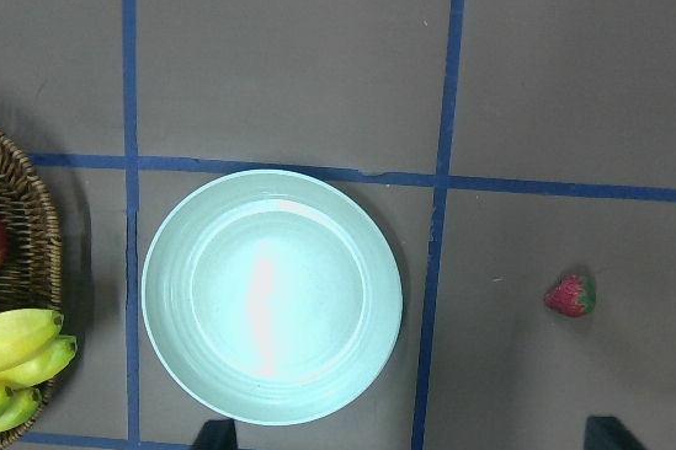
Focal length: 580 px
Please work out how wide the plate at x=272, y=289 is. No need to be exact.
About 0.20 m
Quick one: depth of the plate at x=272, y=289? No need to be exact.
About 0.45 m
